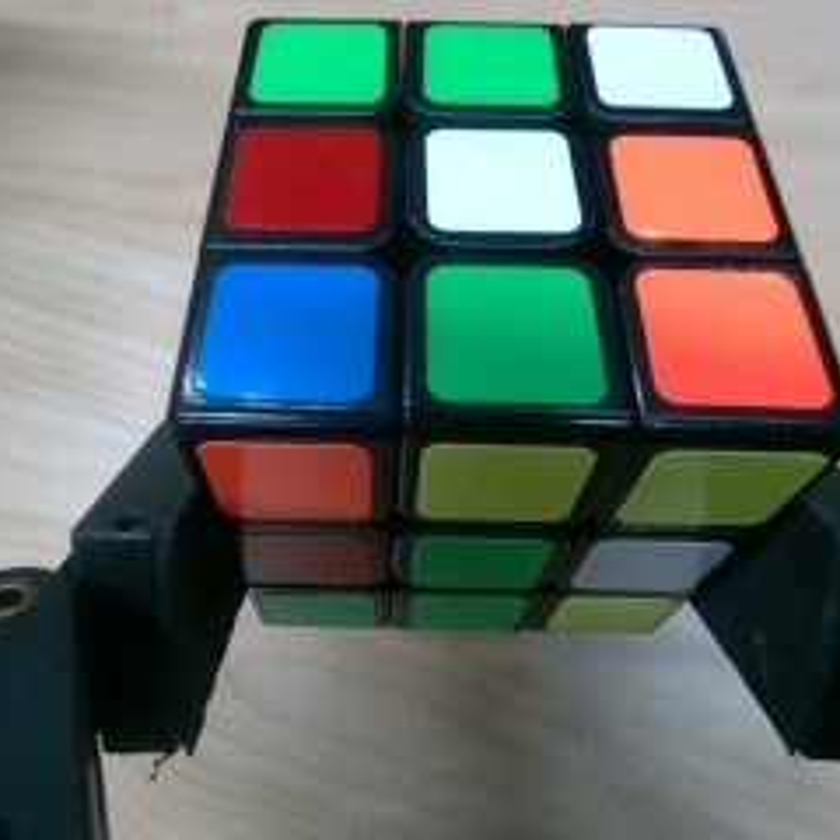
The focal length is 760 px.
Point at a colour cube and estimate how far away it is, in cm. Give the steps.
Pixel: (509, 393)
Edges: (192, 321), (825, 331)
Span in the image = sqrt((825 - 192)**2 + (331 - 321)**2) = 633 px
Actual span ~ 5.2 cm
Distance from the camera = focal length * actual span / span in the image = 760 * 5.2 / 633 = 6.2 cm
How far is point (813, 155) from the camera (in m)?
0.221
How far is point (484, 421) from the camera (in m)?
0.059
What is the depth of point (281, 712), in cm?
14.3
